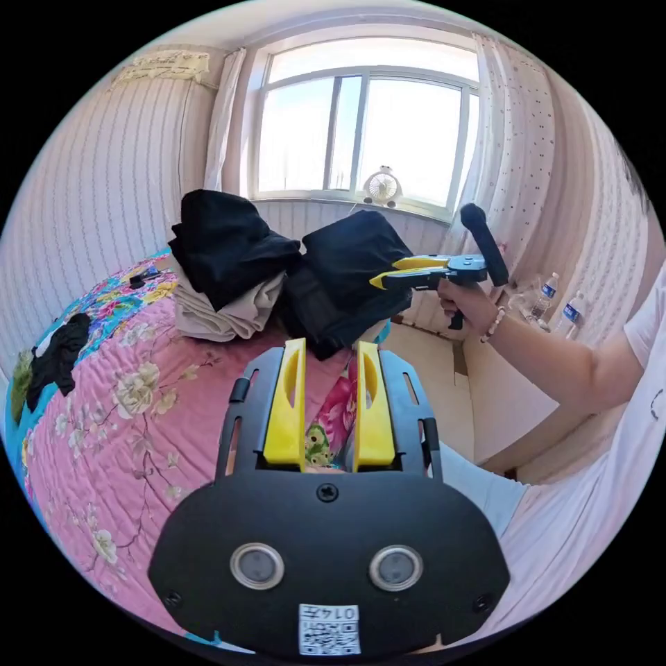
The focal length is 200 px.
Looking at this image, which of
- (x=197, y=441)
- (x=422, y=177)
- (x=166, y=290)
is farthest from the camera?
(x=422, y=177)

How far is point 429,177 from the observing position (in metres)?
1.137

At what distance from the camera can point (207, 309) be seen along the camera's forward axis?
424 mm

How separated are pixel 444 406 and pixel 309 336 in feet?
3.588

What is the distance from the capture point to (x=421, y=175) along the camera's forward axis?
1.153 m

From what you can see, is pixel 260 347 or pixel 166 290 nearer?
pixel 260 347

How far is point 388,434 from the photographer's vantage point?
6.9 cm

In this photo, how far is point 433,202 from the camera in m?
1.251

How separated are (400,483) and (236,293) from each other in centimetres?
42.9

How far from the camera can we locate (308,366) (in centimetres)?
50.5

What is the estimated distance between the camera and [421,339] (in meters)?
1.633

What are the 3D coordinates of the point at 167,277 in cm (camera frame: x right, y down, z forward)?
(-103.5, -38.0, 89.4)

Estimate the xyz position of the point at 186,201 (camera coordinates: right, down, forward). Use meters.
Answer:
(-0.353, -0.324, 0.307)

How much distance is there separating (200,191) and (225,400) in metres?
0.501

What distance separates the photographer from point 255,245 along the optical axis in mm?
470

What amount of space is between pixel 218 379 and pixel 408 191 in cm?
179.5

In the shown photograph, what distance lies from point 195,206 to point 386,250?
0.524 m

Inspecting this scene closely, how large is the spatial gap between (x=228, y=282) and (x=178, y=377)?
297 millimetres

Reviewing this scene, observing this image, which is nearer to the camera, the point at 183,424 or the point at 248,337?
the point at 183,424

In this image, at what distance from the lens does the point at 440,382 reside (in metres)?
1.283

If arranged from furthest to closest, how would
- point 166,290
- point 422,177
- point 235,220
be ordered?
point 422,177 → point 166,290 → point 235,220

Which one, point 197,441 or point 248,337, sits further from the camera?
point 248,337

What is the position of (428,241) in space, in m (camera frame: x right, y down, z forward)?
(0.693, -0.730, 1.265)
